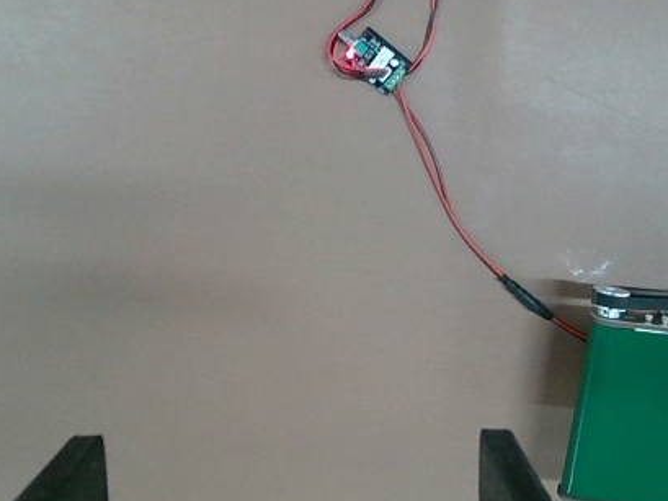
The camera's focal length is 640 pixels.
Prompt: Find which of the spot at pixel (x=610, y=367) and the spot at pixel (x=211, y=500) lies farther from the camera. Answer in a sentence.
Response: Of the spot at pixel (x=610, y=367) and the spot at pixel (x=211, y=500), the one with the larger depth is the spot at pixel (x=211, y=500).

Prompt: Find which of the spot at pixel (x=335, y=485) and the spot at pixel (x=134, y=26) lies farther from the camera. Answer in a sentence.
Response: Of the spot at pixel (x=335, y=485) and the spot at pixel (x=134, y=26), the one with the larger depth is the spot at pixel (x=335, y=485).

